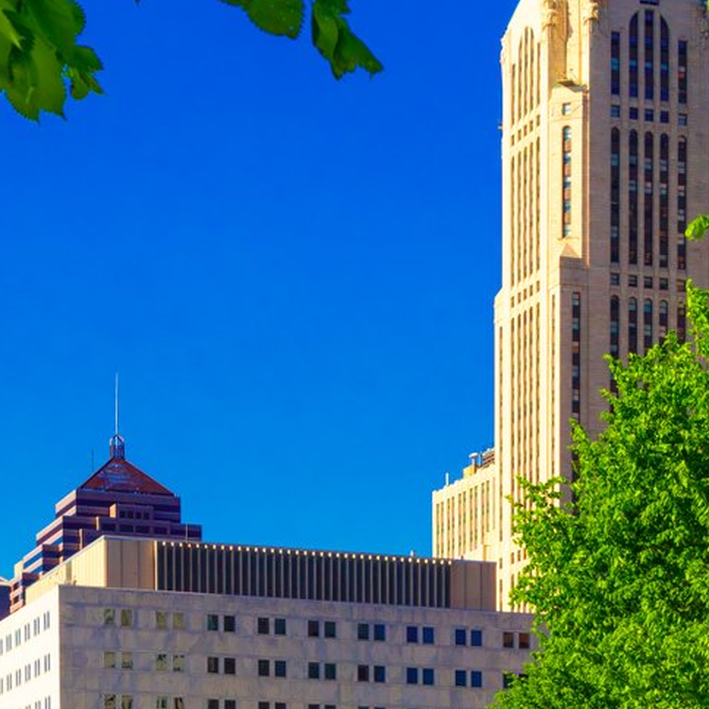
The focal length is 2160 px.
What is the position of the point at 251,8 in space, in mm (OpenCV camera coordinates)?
(-266, -896, 5643)

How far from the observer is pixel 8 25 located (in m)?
5.31

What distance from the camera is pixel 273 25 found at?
5659 millimetres

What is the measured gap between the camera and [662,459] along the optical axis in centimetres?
3024

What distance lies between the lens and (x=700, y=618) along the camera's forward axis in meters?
28.7

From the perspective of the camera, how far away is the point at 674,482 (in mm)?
28176

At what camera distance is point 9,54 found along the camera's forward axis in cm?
562

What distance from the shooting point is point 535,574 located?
159 feet

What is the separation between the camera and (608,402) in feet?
131

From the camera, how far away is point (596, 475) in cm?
3916
